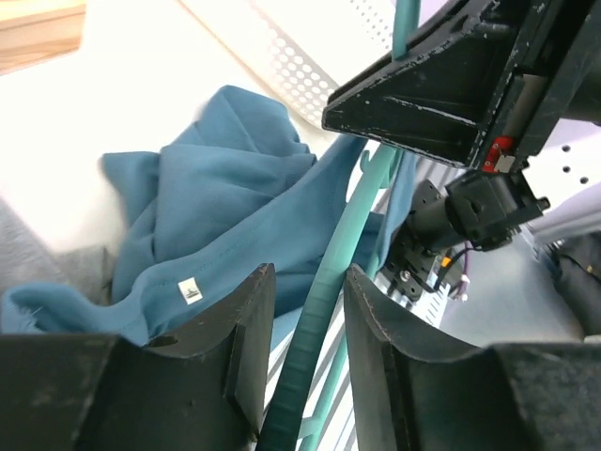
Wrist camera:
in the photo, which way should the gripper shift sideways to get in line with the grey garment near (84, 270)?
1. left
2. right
1
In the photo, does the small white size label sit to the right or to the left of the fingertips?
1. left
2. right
1
